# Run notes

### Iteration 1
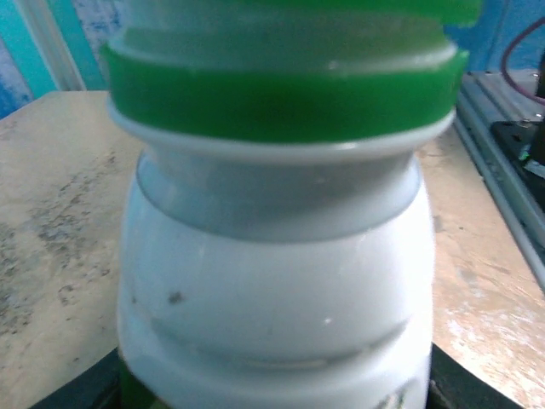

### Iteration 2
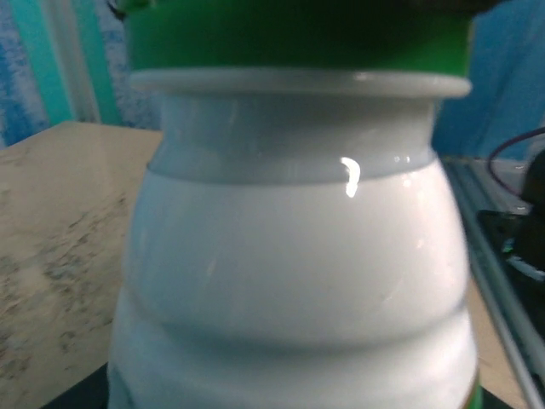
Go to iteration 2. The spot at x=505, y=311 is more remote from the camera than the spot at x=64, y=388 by 80 mm.
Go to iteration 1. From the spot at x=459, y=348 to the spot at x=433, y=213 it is 129 mm.
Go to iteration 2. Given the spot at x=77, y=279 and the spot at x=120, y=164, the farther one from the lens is the spot at x=120, y=164.
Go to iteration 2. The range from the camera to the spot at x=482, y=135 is 591 mm.
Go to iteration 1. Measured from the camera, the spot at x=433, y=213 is 301 mm away.
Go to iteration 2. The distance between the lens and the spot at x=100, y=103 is 720 mm.
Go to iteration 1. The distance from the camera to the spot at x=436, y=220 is 294 mm.
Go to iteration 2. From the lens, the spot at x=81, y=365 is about 249 mm away.
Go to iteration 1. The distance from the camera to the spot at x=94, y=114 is 543 mm.
